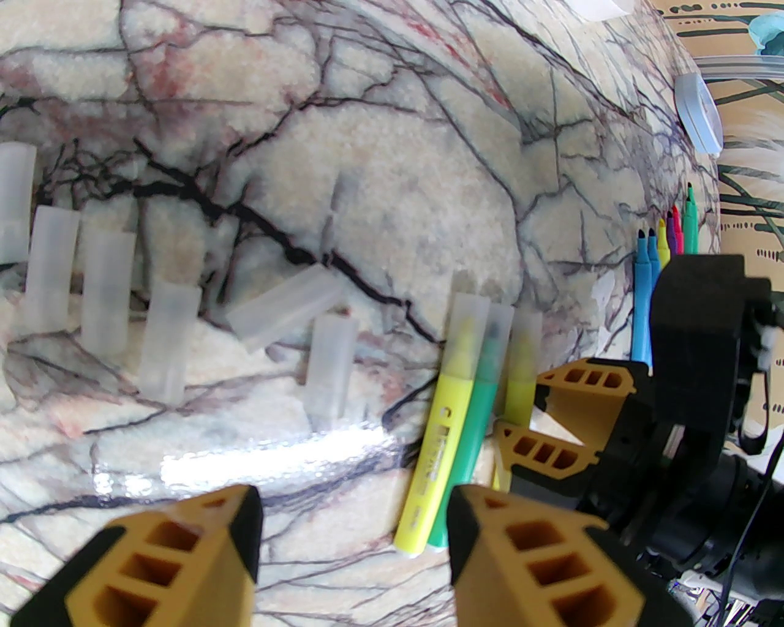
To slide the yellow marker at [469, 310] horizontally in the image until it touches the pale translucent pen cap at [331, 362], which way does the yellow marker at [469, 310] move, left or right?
Left

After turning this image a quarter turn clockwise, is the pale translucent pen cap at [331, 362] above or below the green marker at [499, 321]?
Above

